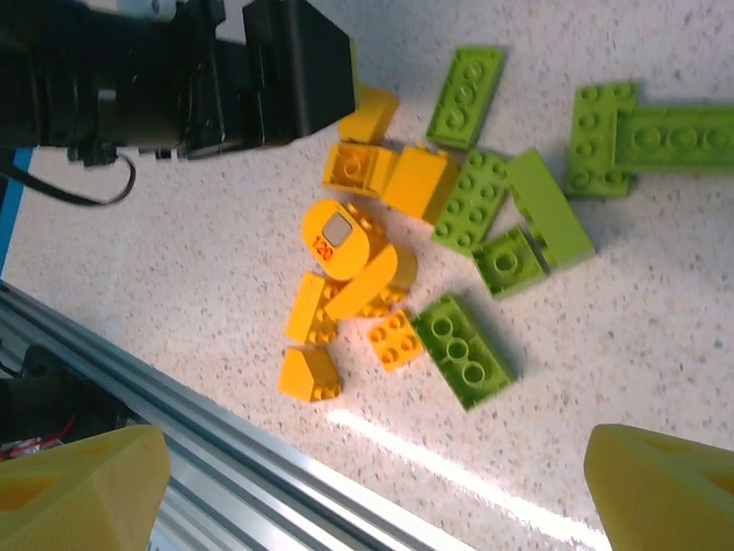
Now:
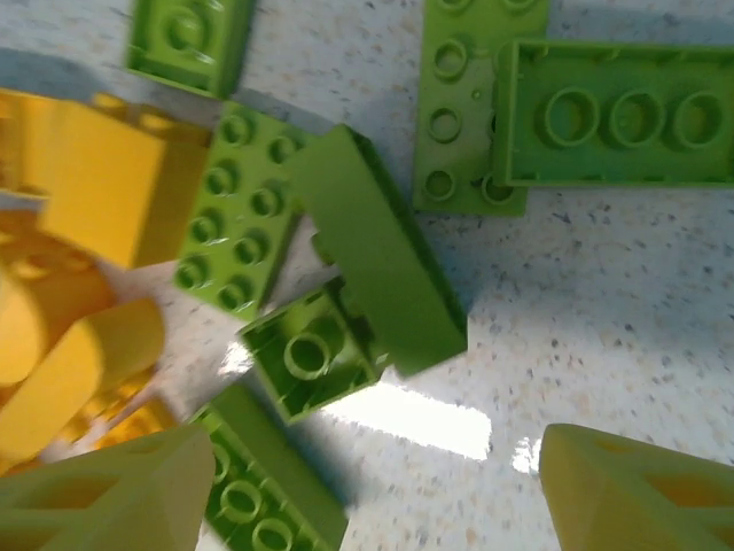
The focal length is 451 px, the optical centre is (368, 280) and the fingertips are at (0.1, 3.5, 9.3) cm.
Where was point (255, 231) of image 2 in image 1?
[480, 207]
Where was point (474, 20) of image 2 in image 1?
[599, 104]
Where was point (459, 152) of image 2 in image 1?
[590, 161]
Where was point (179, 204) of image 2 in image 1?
[444, 194]
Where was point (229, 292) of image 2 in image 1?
[462, 238]
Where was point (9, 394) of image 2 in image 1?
[344, 285]
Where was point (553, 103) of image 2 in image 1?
[636, 133]
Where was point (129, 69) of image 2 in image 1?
[427, 137]
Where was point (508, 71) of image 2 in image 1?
[612, 122]
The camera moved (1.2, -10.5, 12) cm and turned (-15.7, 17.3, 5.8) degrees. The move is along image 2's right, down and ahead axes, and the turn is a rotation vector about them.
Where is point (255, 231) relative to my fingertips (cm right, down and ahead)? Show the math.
Same point in image 1: (480, 207)
Lens distortion: small
With the camera's turn undone = (480, 207) rotated by (15.7, -17.3, -5.8) degrees = (330, 69)
Shift in y = 69 − 231 = -162 px
Pixels from centre = 69 − 280 = -211 px
Depth = (focal length × move down − pixels from centre × move ahead) / shift = (451 × (-10.5) − (-211) × 12) / (-162) = (-4735.5 − (-2532)) / (-162) = -2203.5 / (-162) = 13.6 cm
Right of the camera = (x − centre x) × depth / focal length = (255 − 368) × 13.6 / 451 = -3.4 cm
Down from the camera = (y − centre y) × depth / focal length = (231 − 280) × 13.6 / 451 = -1.5 cm
Offset = (right, down, depth) − fingertips = (-3.4, -1.5, 13.6) − (0.1, 3.5, 9.3) = (-3.5, -5.0, 4.3) cm
Is that point where the fingertips would close? no
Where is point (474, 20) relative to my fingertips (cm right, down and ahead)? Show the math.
Same point in image 1: (599, 104)
Lens distortion: small
With the camera's turn undone = (599, 104) rotated by (15.7, -17.3, -5.8) degrees = (443, -50)
Shift in y = -50 − 20 = -70 px
Pixels from centre = -50 − 280 = -330 px
Depth = (focal length × move down − pixels from centre × move ahead) / shift = (451 × (-10.5) − (-330) × 12) / (-70) = (-4735.5 − (-3960)) / (-70) = -775.5 / (-70) = 11.1 cm
Right of the camera = (x − centre x) × depth / focal length = (474 − 368) × 11.1 / 451 = 2.6 cm
Down from the camera = (y − centre y) × depth / focal length = (20 − 280) × 11.1 / 451 = -6.4 cm
Offset = (right, down, depth) − fingertips = (2.6, -6.4, 11.1) − (0.1, 3.5, 9.3) = (2.5, -9.9, 1.8) cm
Is that point where the fingertips would close? no
